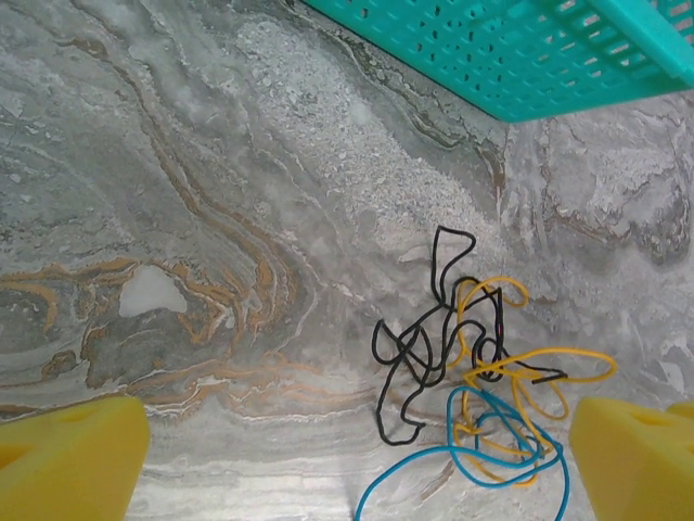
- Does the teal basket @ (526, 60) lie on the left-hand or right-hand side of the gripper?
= right
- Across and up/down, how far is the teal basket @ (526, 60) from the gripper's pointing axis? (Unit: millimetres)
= 76 to the right, 71 up
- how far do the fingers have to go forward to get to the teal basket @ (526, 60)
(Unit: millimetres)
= 144
